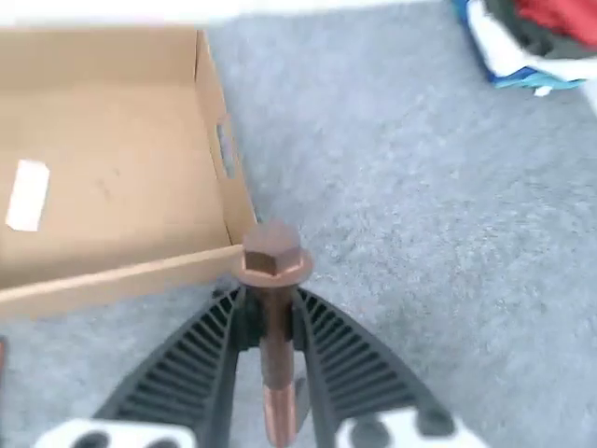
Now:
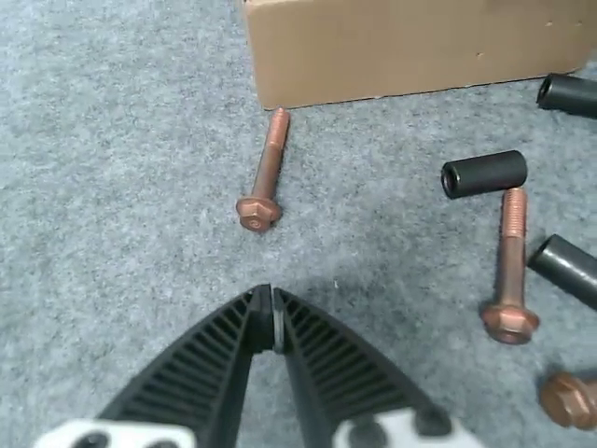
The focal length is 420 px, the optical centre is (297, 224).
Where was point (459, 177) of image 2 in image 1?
hidden
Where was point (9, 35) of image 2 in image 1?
out of view
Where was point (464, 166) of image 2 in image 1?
hidden
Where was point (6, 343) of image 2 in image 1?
out of view
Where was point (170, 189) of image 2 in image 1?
out of view
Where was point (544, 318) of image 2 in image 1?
out of view
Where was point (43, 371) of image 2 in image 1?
out of view
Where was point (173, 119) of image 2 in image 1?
out of view
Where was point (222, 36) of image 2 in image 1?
out of view
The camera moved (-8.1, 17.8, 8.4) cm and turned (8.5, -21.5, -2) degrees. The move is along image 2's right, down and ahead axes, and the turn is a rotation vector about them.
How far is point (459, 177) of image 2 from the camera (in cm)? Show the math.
In image 1: hidden, so can't triangulate
Depth ≈ 19.4 cm
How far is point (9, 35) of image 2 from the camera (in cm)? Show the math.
In image 1: out of view, so can't triangulate
Depth ≈ 28.6 cm
